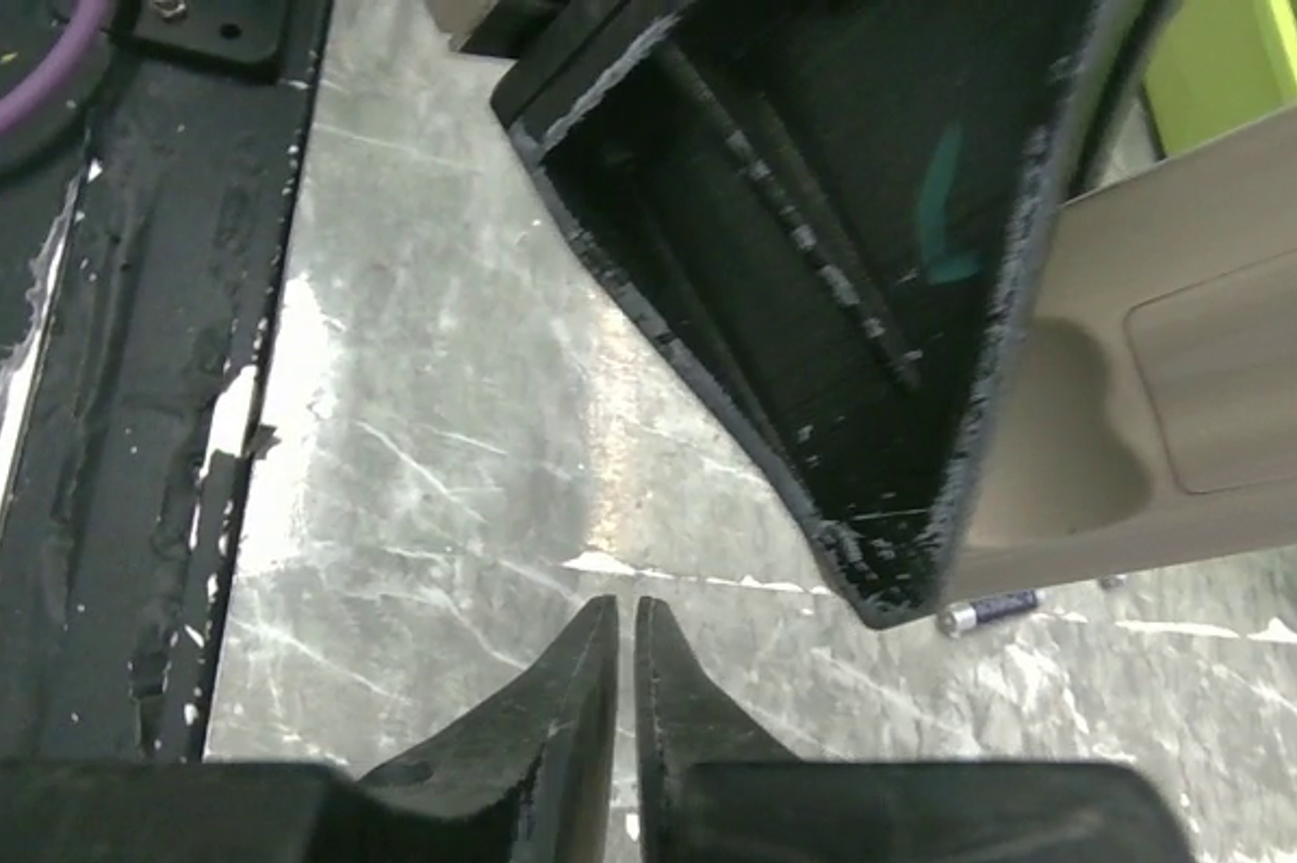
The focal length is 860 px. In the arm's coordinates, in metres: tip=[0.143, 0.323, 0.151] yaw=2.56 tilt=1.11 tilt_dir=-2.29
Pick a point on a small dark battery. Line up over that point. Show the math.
Small dark battery: at (966, 623)
Going straight down, the gripper lands at: (535, 661)
Offset right in the image: about 0.160 m
Offset up in the image: about 0.015 m
Image right, in the arm's axes = (cos(yaw), sin(yaw)) = (cos(2.56), sin(2.56)) = (-0.836, 0.549)
Image up, in the arm's axes = (-sin(yaw), cos(yaw)) = (-0.549, -0.836)
Move = offset right * image right + offset up * image up = 0.160 * (-0.836, 0.549) + 0.015 * (-0.549, -0.836) = (-0.142, 0.075) m
Target = tip + move = (0.143, 0.323) + (-0.142, 0.075) = (0.001, 0.398) m
Distance to move = sqrt((-0.142)^2 + 0.075^2) = 0.161 m
Lined up before the move (within 0.02 m)? 0.161 >= 0.02, so no
